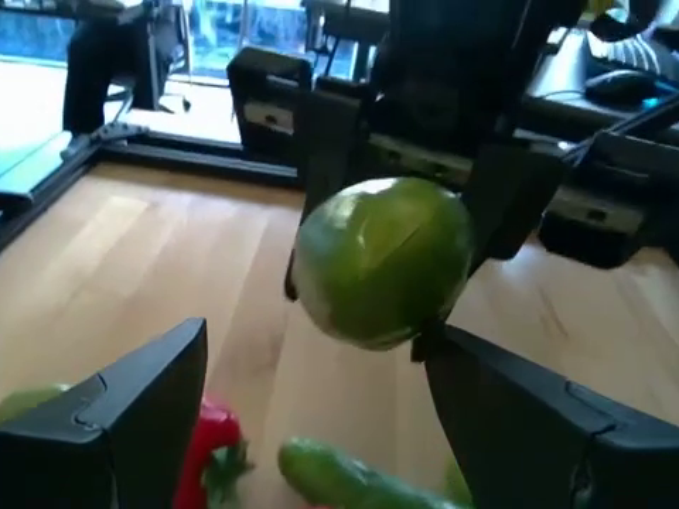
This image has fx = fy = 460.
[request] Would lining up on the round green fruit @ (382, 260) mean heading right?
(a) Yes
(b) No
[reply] (a)
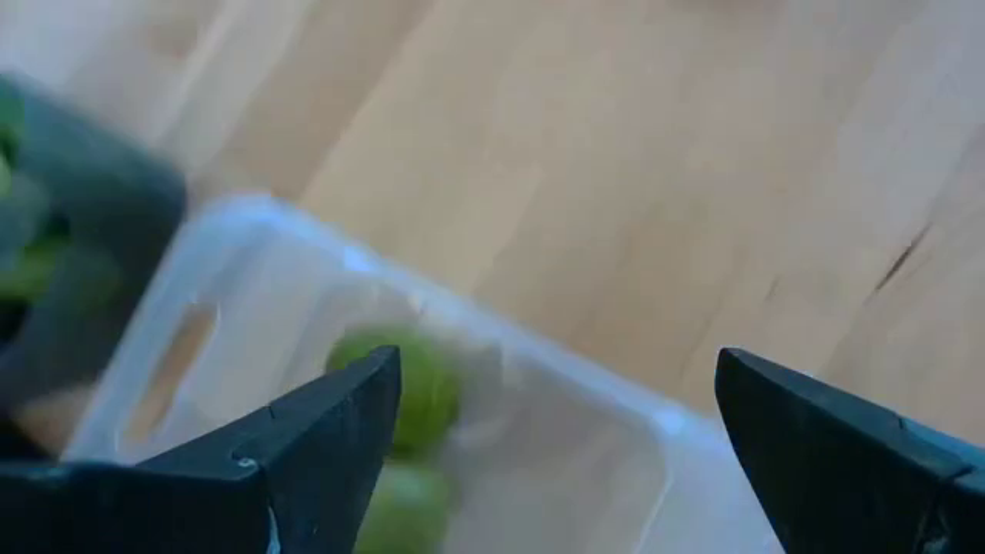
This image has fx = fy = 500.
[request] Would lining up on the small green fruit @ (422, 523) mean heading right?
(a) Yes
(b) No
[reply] (b)
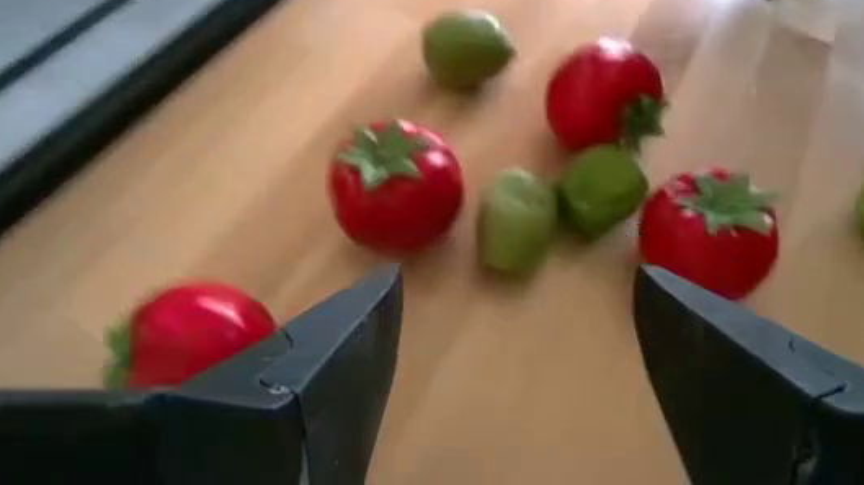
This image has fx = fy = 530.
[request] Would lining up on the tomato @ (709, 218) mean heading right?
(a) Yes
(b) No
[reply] (a)
